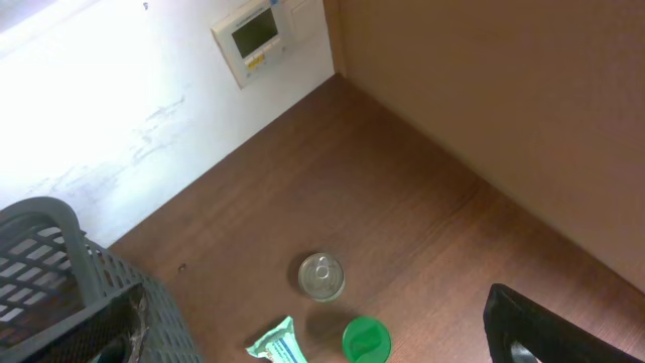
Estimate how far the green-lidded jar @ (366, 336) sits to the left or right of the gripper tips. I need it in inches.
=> Laterally, the green-lidded jar @ (366, 336) lies away from the gripper tips by 2.4 in right.
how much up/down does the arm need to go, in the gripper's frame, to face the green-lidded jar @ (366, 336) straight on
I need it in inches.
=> From the hand camera's perspective, the green-lidded jar @ (366, 336) is offset from the gripper centerline by 11.8 in down.
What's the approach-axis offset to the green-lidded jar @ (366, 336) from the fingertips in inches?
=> The remaining forward travel before the fingers are even with the green-lidded jar @ (366, 336) is 9.4 in.
